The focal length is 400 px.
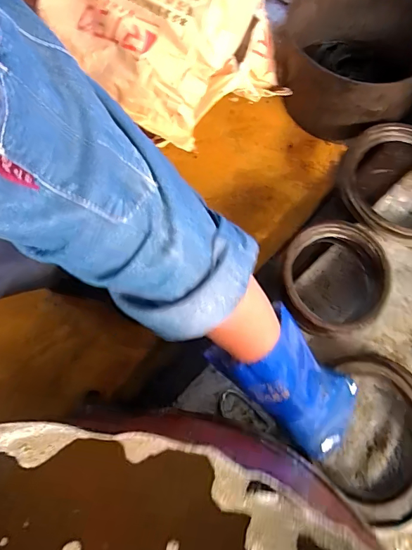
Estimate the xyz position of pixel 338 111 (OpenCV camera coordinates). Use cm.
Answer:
(22.9, -28.2, 62.8)

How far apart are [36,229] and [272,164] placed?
576 mm

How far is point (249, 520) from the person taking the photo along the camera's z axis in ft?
1.04

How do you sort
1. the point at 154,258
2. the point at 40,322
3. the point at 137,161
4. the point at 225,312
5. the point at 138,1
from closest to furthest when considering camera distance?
the point at 137,161, the point at 154,258, the point at 225,312, the point at 138,1, the point at 40,322

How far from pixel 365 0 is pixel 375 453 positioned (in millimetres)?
779

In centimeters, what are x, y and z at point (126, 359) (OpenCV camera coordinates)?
(-11.0, 11.5, 64.2)

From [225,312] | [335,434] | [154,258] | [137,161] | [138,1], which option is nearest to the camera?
[137,161]

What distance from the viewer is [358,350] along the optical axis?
61.1cm

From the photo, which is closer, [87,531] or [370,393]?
[87,531]

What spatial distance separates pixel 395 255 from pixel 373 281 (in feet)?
0.31

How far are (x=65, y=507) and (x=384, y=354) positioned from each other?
46.0 cm

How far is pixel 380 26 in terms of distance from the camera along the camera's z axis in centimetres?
69.6

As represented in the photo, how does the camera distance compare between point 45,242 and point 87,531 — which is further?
point 87,531

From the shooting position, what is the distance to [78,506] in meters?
0.33

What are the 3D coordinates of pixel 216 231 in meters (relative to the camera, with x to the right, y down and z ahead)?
(0.009, -0.035, 0.301)

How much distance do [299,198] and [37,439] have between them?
517mm

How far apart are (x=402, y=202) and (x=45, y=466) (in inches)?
24.12

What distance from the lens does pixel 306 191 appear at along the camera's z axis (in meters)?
0.69

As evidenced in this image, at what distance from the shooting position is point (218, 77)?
63.2cm

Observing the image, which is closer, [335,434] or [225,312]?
[225,312]

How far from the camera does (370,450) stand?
56.6 centimetres

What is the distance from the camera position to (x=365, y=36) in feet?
2.37

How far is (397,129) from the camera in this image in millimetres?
640
